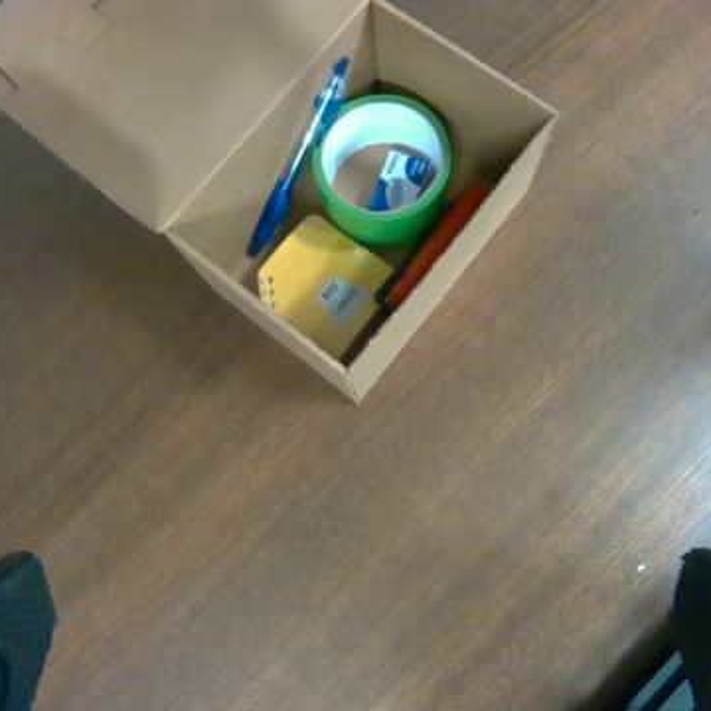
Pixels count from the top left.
[request] What is the Euclidean distance from the gripper fingertips to the box seen at [160, 87]? (Unit: cm) No need to be exact.
[reply] Around 36 cm.
